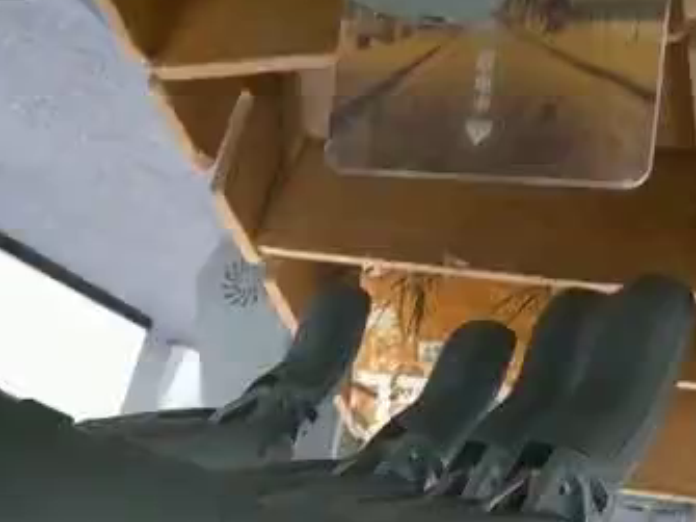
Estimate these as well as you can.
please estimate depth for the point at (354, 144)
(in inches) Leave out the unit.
5.9
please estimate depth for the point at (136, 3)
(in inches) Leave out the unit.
6.9
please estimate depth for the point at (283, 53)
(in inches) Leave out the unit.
6.5
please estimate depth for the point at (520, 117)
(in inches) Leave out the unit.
5.4
